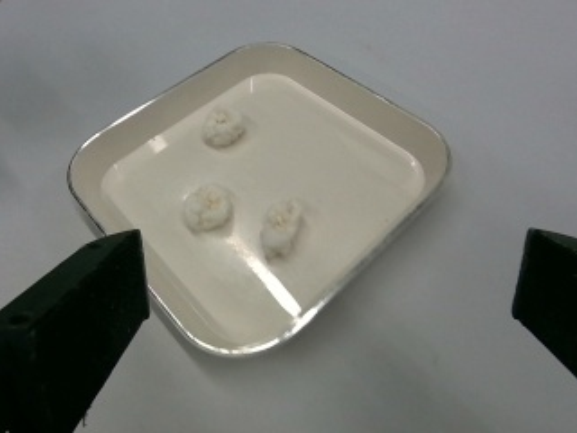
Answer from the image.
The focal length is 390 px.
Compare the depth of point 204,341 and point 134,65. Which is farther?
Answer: Point 134,65.
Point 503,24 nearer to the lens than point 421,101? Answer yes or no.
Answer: No.
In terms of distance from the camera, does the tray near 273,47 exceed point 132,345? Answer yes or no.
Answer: Yes.
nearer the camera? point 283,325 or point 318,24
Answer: Point 283,325.
